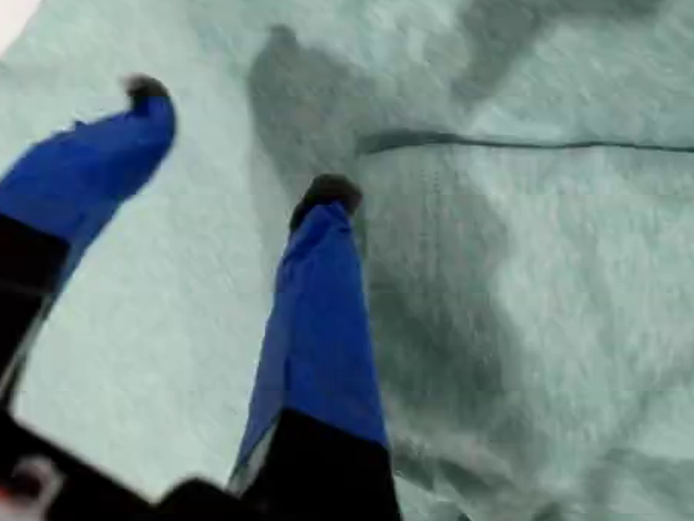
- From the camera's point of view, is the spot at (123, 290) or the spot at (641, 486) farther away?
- The spot at (123, 290)
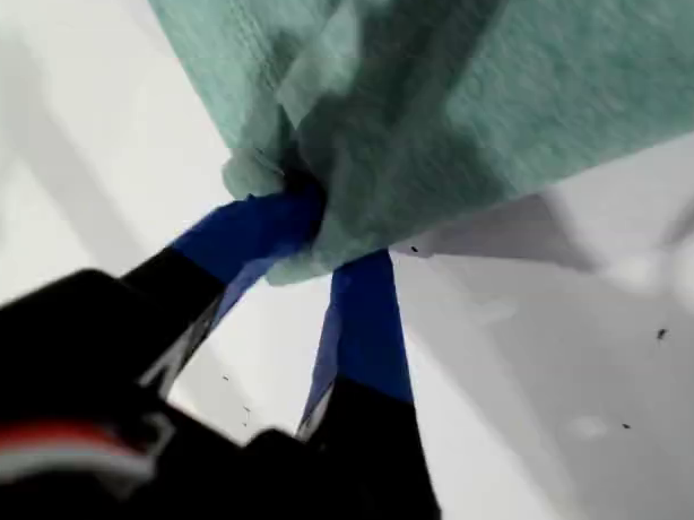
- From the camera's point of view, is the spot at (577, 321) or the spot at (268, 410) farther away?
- The spot at (268, 410)
